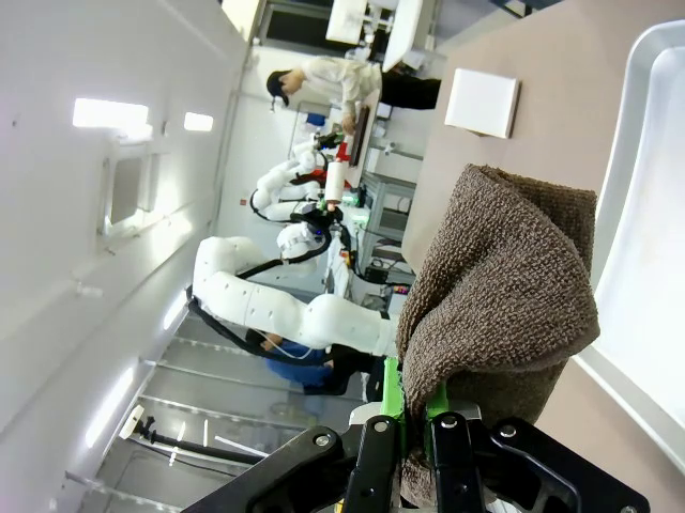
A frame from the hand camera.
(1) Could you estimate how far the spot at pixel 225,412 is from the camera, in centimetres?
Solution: Close to 350.5 cm.
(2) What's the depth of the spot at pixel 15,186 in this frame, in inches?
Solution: Approximately 59.8 in.
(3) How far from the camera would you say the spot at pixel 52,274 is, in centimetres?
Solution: The spot at pixel 52,274 sits about 200.2 cm away.
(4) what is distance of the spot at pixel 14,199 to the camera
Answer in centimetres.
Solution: Roughly 152.9 cm from the viewpoint.
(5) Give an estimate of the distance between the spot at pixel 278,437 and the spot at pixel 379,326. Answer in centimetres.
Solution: Straight line: 288.2 cm.
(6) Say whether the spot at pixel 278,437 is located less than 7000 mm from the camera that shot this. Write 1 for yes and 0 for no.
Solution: 1
